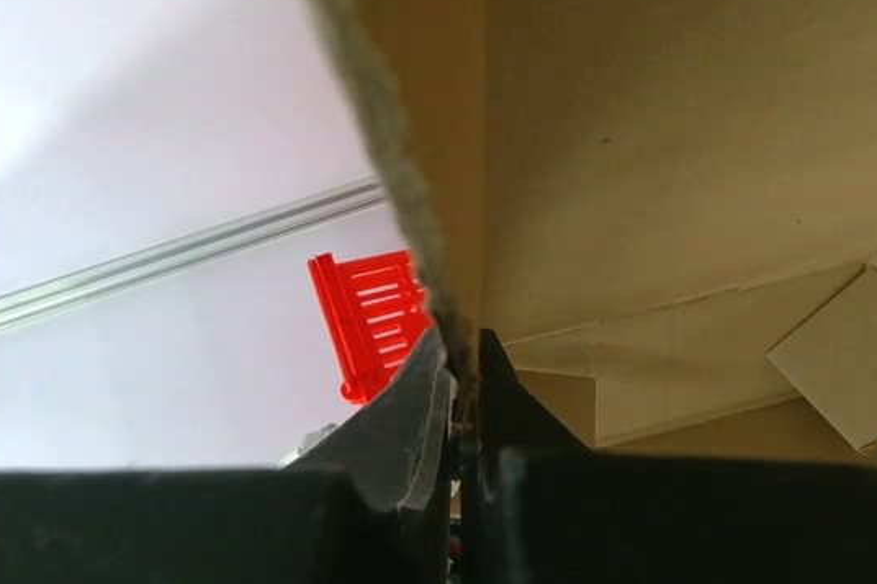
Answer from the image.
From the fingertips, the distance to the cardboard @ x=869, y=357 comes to 0.234 metres.
